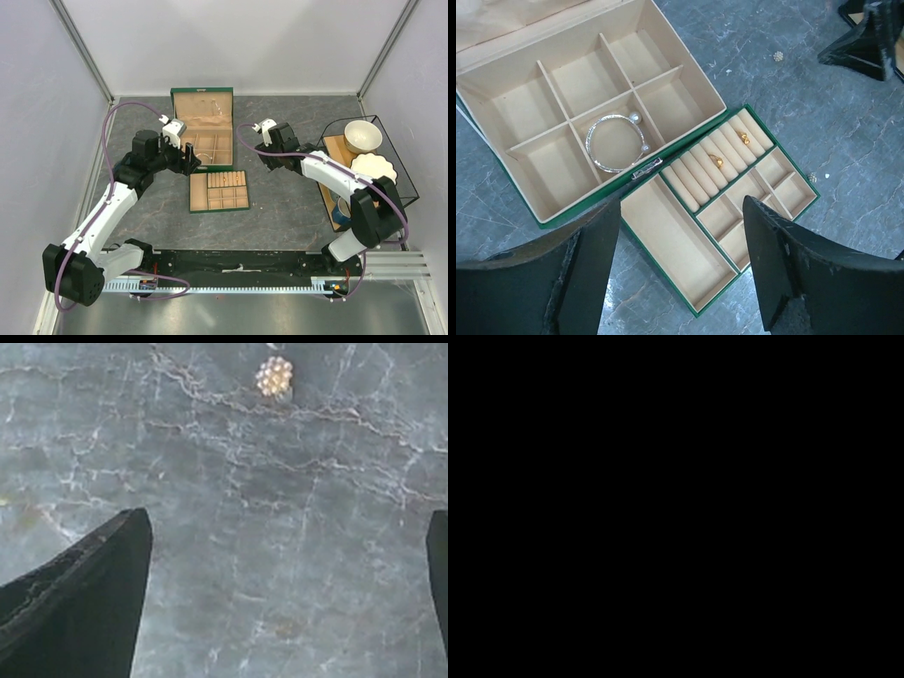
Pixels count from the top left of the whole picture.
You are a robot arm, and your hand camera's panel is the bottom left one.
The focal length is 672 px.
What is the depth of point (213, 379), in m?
0.229
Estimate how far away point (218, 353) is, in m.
0.228
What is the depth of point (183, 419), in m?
0.229
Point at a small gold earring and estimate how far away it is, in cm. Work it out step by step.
Position in the image: (276, 376)
Opposite edges: (272, 396), (276, 355)
Apparent span = √((276 − 272)² + (396 − 355)²) = 41 px
Physical span ≈ 1.4 cm
Depth = focal length × physical span / apparent span = 672 × 1.4 / 41 = 22.9 cm
